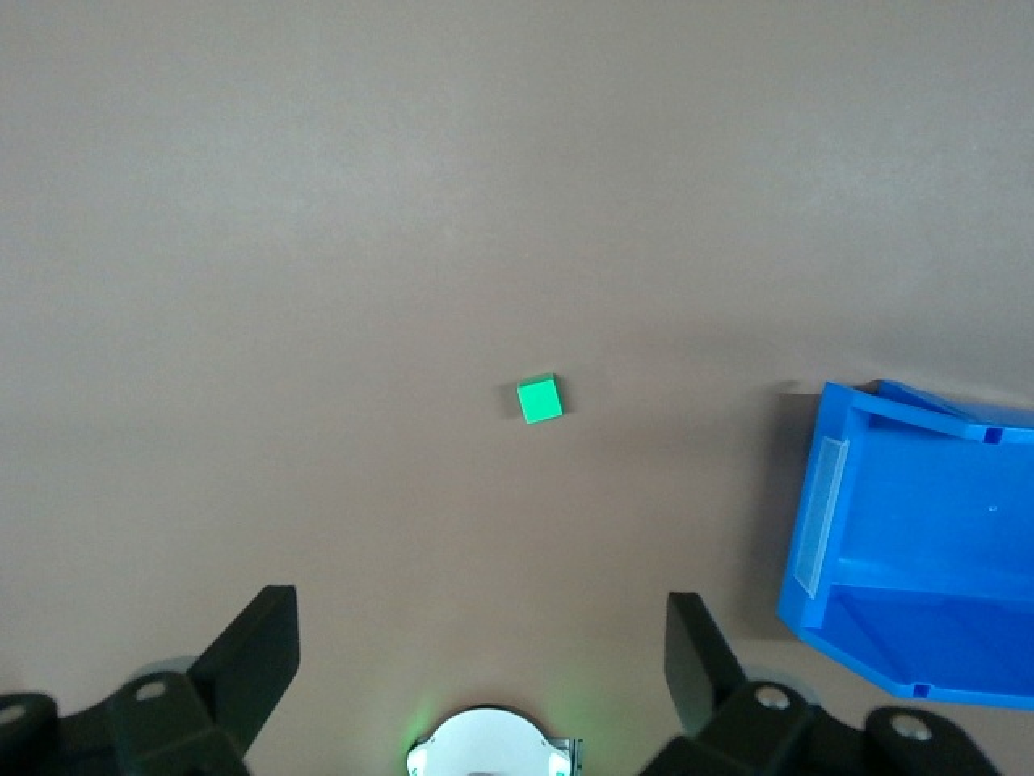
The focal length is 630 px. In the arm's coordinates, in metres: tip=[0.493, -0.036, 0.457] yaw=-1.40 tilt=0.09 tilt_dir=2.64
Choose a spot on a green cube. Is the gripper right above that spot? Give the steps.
Green cube: pixel (537, 395)
Going straight down, the gripper lands at: (537, 387)
Error right in the image ≈ 0.000 m
Error up in the image ≈ -0.008 m
Image right, in the arm's axes = (cos(yaw), sin(yaw)) = (cos(-1.40), sin(-1.40)) = (0.170, -0.985)
Image up, in the arm's axes = (-sin(yaw), cos(yaw)) = (0.985, 0.170)
Move = error right × image right + error up × image up = 0.000 × (0.170, -0.985) + (-0.008) × (0.985, 0.170) = (-0.008, -0.001) m
New position = tip + move = (0.493, -0.036) + (-0.008, -0.001) = (0.485, -0.037) m
Length of the move = √((-0.008)² + (-0.001)²) = 0.008 m
Lined up (within 0.02 m)? 0.008 < 0.02, so yes
